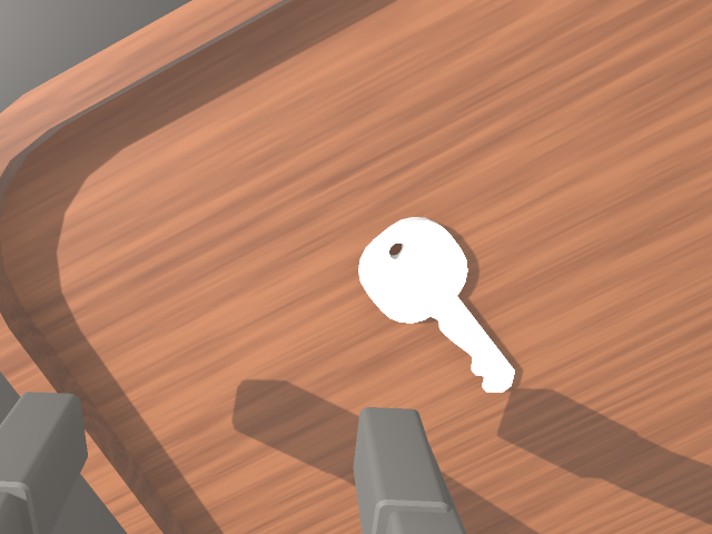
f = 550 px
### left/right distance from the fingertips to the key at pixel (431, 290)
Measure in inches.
Estimate: 1.8 inches to the right.

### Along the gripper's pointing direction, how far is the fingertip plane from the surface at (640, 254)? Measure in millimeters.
48 millimeters more.

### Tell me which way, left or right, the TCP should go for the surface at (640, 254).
The surface at (640, 254)? right.

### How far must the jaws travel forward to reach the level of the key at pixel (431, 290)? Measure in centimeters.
3.8 centimeters forward.

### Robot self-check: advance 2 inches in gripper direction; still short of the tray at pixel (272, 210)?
no

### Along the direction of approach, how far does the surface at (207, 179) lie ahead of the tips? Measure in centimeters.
3.8 centimeters forward.

